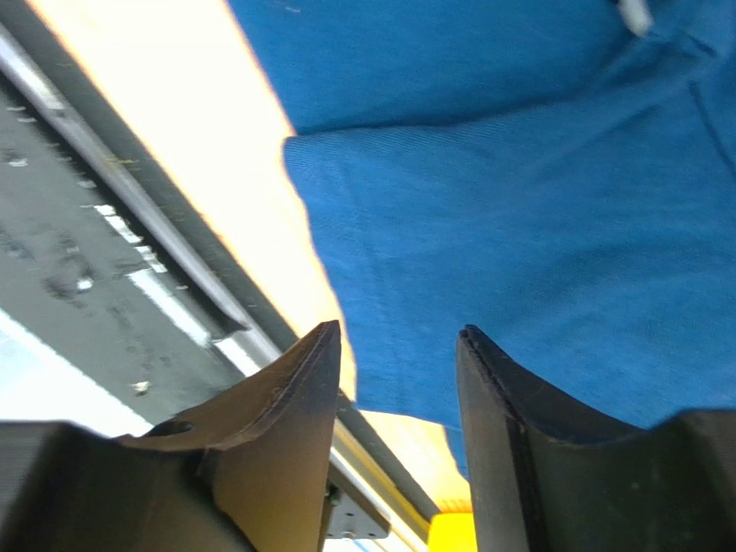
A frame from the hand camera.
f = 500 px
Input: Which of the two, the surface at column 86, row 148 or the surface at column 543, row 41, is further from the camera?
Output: surface at column 86, row 148
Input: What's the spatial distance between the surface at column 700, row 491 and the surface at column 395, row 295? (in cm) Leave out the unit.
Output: 18.9
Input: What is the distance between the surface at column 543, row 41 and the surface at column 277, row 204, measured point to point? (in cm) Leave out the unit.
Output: 11.4
